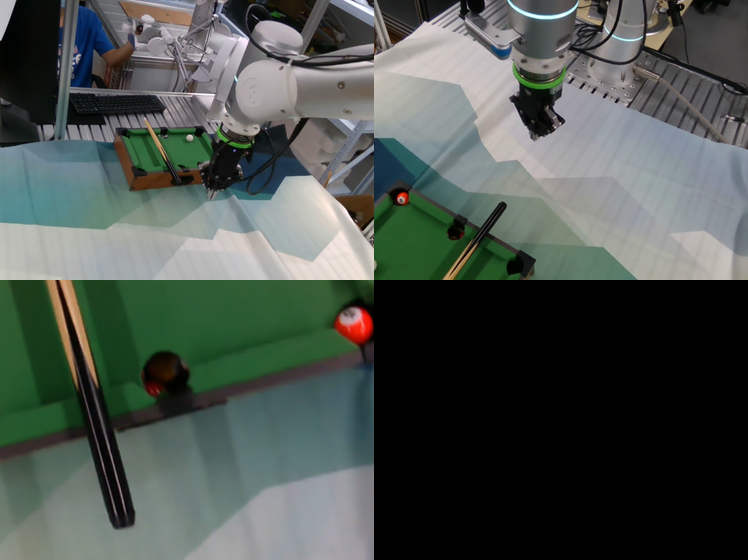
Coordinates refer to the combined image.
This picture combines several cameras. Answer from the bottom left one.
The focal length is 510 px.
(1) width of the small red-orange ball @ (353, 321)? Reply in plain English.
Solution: Roughly 1.1 inches.
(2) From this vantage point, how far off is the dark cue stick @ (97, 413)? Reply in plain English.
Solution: Depth: 13.3 inches.
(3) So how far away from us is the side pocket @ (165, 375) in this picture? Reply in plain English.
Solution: The depth is 15.8 inches.
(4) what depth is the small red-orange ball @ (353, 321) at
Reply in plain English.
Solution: 14.3 inches or so.
